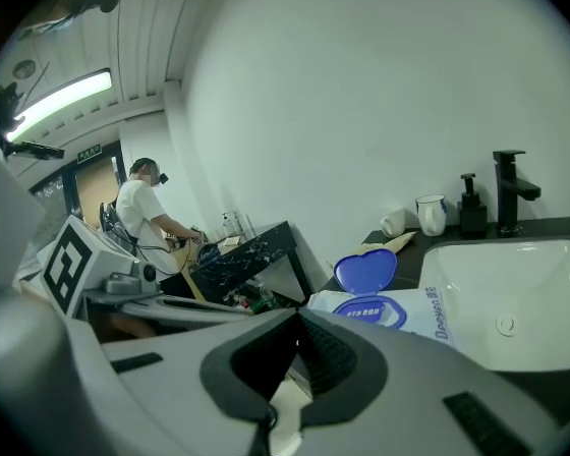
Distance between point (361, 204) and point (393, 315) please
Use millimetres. 410
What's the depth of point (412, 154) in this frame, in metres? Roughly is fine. 0.31
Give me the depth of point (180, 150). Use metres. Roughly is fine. 1.45
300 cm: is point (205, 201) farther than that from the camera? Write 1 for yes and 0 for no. 0
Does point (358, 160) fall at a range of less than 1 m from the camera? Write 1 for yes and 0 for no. 1
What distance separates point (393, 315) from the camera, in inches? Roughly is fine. 6
